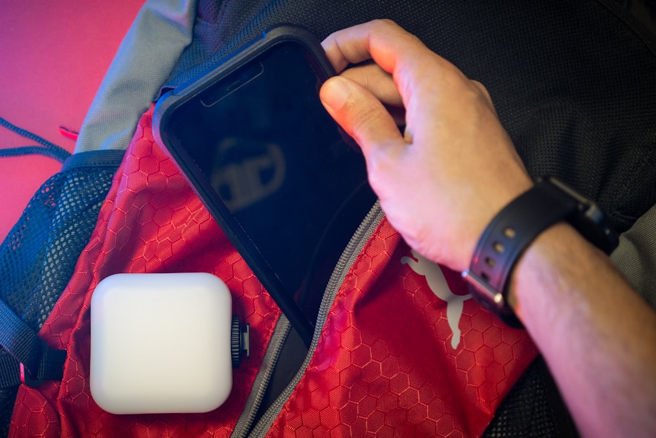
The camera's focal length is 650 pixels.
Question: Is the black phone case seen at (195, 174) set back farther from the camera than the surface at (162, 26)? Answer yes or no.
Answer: no

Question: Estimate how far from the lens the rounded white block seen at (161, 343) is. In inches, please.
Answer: Somewhere near 11.9 in.

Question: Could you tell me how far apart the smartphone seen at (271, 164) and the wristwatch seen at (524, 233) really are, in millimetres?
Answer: ~123 mm

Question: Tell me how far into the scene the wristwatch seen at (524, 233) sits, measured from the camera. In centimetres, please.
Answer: Approximately 25.4 cm.

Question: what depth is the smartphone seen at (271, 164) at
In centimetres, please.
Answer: The depth is 31.1 cm.

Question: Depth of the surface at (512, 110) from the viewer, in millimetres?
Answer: Maybe 332 mm.

